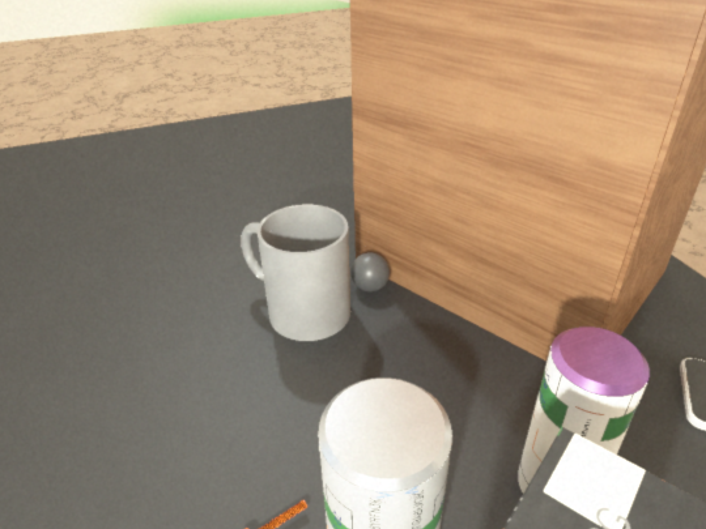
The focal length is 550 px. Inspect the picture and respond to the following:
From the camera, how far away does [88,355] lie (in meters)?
0.506

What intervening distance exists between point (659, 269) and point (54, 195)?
74.2cm

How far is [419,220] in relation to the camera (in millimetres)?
514

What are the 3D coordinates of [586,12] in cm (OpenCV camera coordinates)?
(14.3, -15.5, 33.2)

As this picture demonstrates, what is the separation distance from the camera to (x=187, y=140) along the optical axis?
0.880 meters

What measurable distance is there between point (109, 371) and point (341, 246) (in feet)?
0.763

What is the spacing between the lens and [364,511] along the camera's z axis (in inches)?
11.61

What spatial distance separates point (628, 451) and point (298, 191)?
49.2 cm

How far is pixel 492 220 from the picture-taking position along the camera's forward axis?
1.495 ft

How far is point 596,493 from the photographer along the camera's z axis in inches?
8.67

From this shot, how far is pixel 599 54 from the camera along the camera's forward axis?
33.8 cm

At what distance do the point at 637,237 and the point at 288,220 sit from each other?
296mm

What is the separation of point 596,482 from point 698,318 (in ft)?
1.266

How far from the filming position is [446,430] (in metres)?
0.304

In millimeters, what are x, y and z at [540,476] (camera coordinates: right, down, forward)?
(77, 87, 227)

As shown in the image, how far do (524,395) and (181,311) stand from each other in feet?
1.092

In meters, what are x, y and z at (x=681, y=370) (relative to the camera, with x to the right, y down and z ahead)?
(0.281, 0.091, 0.469)

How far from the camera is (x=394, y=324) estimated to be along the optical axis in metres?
0.530
